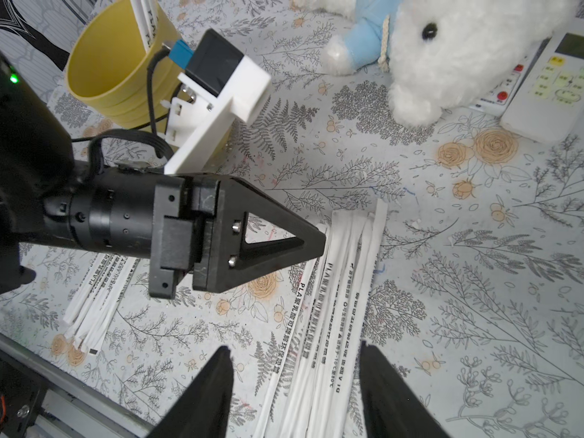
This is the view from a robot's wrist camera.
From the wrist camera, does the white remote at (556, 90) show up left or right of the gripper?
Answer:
right
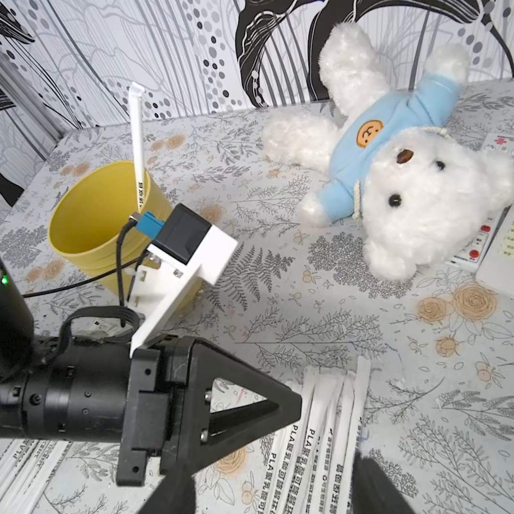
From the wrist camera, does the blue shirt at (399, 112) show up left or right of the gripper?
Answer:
right
